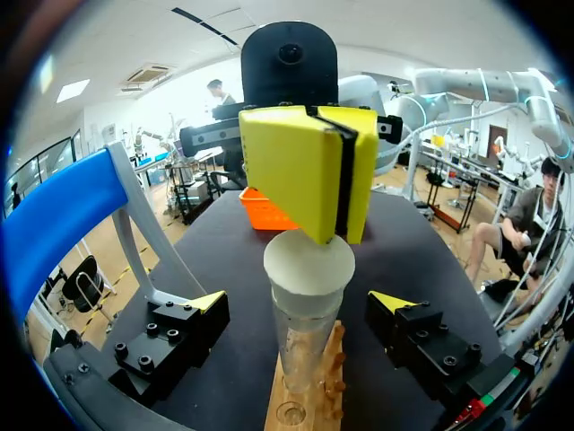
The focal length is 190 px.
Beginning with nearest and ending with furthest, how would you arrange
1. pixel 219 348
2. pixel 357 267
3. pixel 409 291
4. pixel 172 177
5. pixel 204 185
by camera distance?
pixel 219 348 < pixel 409 291 < pixel 357 267 < pixel 172 177 < pixel 204 185

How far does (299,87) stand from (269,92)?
0.021 meters

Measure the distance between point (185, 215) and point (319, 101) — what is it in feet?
7.903

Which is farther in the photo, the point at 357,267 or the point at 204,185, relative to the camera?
the point at 204,185

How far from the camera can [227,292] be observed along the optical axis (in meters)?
0.303

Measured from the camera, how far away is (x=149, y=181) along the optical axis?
3761 mm

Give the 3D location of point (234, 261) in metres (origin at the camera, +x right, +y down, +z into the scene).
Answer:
(-0.125, 0.075, 0.370)

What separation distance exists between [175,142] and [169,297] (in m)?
2.053

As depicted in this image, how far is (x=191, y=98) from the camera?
3505 millimetres

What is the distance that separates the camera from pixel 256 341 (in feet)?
0.744

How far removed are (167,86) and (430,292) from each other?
18.096 feet

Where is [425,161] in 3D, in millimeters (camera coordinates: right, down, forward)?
(3422, -1681, 3991)

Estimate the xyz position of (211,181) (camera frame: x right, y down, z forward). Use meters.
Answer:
(-1.193, -0.604, 2.447)

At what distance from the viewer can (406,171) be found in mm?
3797

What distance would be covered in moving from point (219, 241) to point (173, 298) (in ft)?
0.616

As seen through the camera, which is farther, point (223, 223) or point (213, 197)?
point (213, 197)

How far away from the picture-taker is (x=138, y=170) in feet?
6.599

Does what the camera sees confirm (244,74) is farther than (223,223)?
No

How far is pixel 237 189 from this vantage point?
1.553 m

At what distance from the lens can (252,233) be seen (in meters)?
0.451

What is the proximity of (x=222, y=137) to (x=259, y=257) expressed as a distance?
0.302 meters

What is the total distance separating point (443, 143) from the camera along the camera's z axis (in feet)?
9.475

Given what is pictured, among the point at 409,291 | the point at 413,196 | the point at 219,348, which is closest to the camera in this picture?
the point at 219,348
